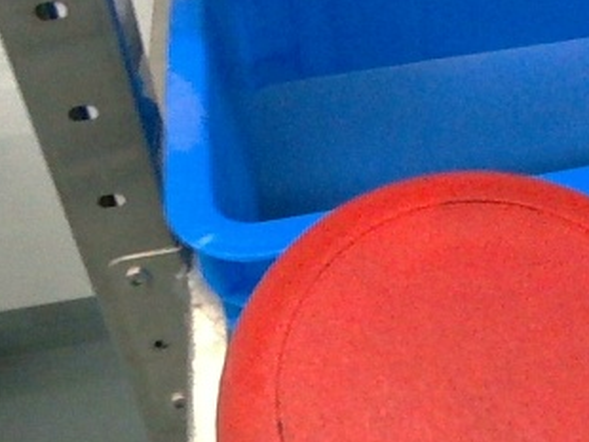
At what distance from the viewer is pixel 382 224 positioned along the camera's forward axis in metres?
0.07

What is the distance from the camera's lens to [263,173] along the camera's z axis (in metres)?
0.49

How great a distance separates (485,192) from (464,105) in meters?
0.46

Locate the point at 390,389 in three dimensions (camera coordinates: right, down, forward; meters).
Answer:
(0.008, 0.014, 0.064)

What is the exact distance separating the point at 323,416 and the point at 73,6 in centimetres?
29.6

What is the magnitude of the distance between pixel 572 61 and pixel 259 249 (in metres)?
0.39

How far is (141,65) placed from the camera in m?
0.38

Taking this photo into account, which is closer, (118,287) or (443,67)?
(118,287)

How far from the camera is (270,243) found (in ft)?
0.73

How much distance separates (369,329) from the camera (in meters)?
0.07

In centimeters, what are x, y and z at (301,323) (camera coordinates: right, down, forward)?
(0.1, 0.9, 6.7)

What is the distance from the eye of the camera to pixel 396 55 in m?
0.54

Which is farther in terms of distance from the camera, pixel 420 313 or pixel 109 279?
pixel 109 279

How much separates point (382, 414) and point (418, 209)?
0.02 metres

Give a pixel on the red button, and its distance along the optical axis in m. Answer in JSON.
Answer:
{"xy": [491, 412], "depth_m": 0.062}

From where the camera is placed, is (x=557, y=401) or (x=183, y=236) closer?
(x=557, y=401)

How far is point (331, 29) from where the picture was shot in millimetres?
520

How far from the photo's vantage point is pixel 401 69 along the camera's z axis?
54.6 centimetres
